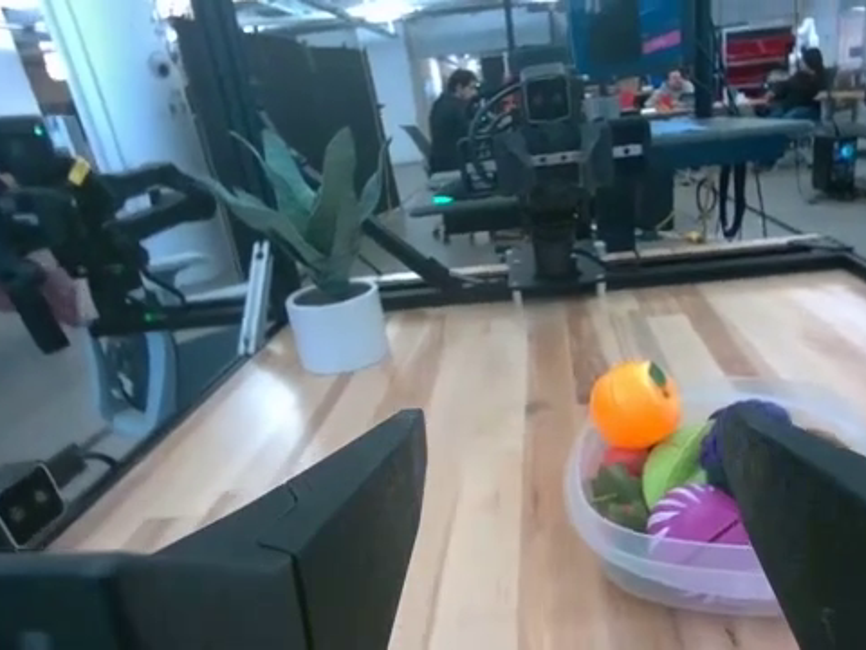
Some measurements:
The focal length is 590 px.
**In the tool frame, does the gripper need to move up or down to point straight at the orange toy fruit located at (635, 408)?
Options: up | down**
down

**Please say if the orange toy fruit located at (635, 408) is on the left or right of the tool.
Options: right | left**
right

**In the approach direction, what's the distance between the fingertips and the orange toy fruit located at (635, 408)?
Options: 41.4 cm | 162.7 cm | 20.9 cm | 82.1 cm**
20.9 cm

